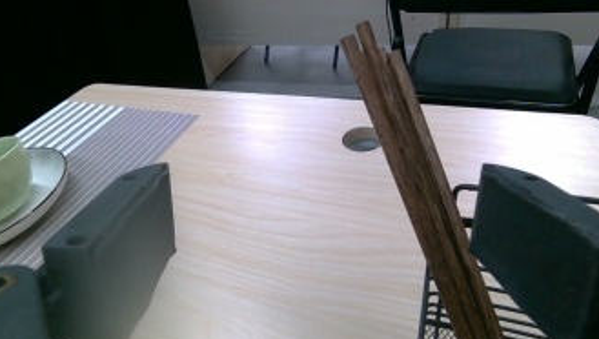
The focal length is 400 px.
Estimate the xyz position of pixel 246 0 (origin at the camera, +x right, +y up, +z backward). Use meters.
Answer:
(-0.230, 0.734, -1.692)

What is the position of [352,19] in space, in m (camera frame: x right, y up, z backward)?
(0.211, 0.604, -1.578)

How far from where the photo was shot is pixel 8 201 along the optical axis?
0.424m

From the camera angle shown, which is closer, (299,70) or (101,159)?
(101,159)

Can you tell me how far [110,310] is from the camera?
0.069 meters

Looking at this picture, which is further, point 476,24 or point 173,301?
point 476,24

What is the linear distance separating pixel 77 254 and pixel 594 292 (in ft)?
0.276

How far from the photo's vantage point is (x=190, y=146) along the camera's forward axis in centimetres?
51.5

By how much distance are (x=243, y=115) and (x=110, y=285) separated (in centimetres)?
49.9

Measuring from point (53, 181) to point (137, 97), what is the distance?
22.5 centimetres

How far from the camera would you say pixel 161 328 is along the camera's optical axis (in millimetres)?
321

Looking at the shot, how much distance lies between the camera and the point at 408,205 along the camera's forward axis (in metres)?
0.175

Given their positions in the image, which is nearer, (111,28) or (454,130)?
(454,130)

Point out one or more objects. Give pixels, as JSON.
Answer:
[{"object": "rack", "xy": [505, 332]}, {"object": "plate", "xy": [39, 190]}]

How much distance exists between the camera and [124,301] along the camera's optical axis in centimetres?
7.5

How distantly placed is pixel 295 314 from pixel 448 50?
0.979 metres

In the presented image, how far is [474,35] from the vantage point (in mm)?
1130

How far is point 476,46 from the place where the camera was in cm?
108.1
